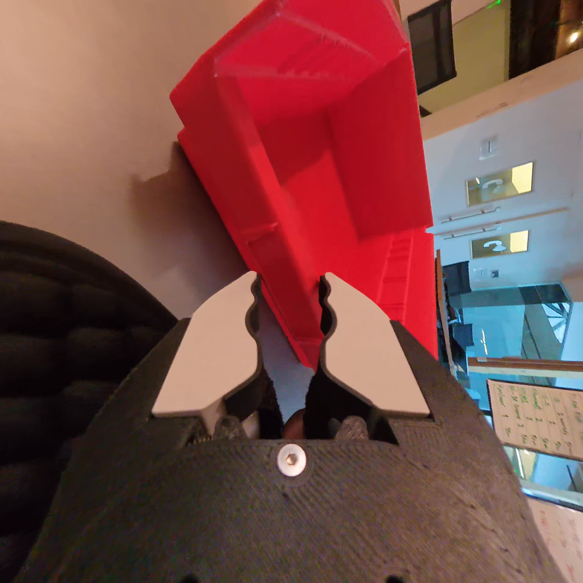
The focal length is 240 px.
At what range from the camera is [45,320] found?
6.9 cm

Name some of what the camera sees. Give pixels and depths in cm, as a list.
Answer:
- red plastic bin (363, 142): 30.9 cm

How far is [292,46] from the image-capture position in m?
0.119

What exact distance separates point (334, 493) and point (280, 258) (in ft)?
0.334

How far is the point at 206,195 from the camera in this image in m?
0.146

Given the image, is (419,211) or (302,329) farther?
(419,211)

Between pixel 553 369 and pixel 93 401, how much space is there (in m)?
5.068

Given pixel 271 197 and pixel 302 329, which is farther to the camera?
pixel 302 329

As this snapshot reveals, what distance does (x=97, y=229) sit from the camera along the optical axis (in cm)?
9.8

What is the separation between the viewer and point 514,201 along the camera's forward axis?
12.692 feet

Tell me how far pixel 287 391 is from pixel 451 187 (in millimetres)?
5033

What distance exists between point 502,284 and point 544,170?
6.943 feet

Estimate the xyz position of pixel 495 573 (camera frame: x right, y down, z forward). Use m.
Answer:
(0.031, 0.043, 0.037)

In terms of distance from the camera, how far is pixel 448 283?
276.2 cm

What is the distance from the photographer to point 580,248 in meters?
3.936

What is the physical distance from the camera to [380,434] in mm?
64

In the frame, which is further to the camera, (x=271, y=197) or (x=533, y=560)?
(x=271, y=197)

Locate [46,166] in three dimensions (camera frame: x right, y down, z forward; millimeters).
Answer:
(-87, -44, 87)
